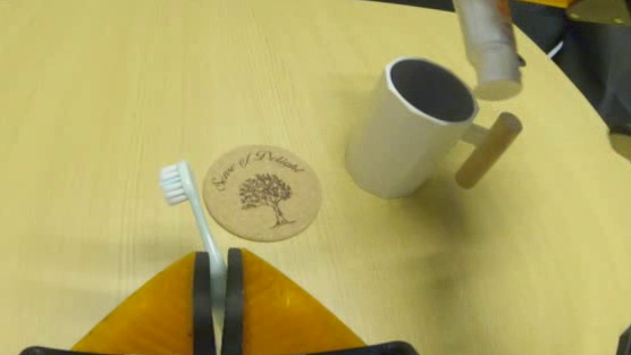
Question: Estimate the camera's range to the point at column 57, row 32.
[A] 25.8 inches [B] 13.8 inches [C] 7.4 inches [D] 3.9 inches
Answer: B

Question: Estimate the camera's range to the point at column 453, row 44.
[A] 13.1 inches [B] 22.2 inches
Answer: B

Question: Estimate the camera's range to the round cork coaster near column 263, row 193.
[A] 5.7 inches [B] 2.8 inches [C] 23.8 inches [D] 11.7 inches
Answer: D

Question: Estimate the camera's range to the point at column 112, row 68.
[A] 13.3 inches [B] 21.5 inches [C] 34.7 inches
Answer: A

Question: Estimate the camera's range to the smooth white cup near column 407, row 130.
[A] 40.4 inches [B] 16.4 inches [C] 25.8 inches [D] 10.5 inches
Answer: D

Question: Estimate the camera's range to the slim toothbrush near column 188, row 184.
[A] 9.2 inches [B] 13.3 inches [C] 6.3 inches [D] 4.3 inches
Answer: C

